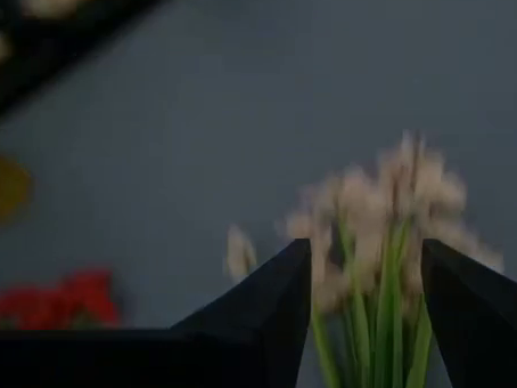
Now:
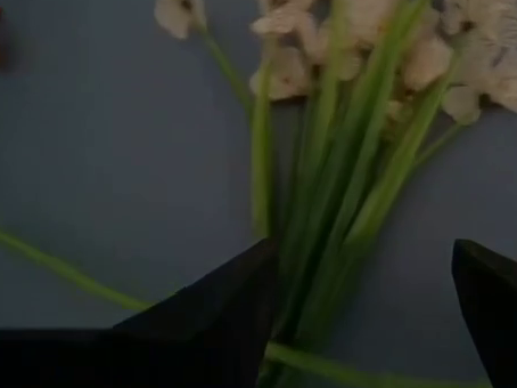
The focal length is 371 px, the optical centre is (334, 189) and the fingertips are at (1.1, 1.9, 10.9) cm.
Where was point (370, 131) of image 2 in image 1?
[396, 329]
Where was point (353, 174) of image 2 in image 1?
[394, 358]
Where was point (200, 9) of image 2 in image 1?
[253, 256]
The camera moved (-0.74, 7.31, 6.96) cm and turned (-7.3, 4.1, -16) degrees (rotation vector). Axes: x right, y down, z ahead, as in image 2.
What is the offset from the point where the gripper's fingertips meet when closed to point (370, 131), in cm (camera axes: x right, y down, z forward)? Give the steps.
Same point in image 1: (396, 329)
Lens distortion: small
Without the rotation = (396, 329) rotated by (7.3, -4.1, 16) degrees = (335, 284)
Shift in y = 284 - 131 = 153 px
Pixels from centre = 284 - 189 = 95 px
Depth = (focal length · move down - pixels from centre · move ahead) / shift = (371 · 7.31 - 95 · 6.96) / 153 = (2712.01 - 661.2) / 153 = 2050.81 / 153 = 13.4 cm
Right of the camera = (x - centre x) · depth / focal length = (370 - 334) · 13.4 / 371 = 1.3 cm
Down from the camera = (y - centre y) · depth / focal length = (131 - 189) · 13.4 / 371 = -2.1 cm
From the fingertips = (right, down, depth) - fingertips = (1.3, -2.1, 13.4) - (1.1, 1.9, 10.9) = (0.2, -4.0, 2.5) cm
Between the fingers? no
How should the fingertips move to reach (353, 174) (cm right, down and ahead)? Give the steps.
Same point in image 1: (394, 358)
Lens distortion: small
Without the rotation = (394, 358) rotated by (7.3, -4.1, 16) degrees = (325, 309)
Shift in y = 309 - 174 = 135 px
Pixels from centre = 309 - 189 = 120 px
Depth = (focal length · move down - pixels from centre · move ahead) / shift = (371 · 7.31 - 120 · 6.96) / 135 = (2712.01 - 835.2) / 135 = 1876.81 / 135 = 13.9 cm
Right of the camera = (x - centre x) · depth / focal length = (353 - 334) · 13.9 / 371 = 0.7 cm
Down from the camera = (y - centre y) · depth / focal length = (174 - 189) · 13.9 / 371 = -0.6 cm
From the fingertips = (right, down, depth) - fingertips = (0.7, -0.6, 13.9) - (1.1, 1.9, 10.9) = (-0.4, -2.5, 3.0) cm
Between the fingers? no
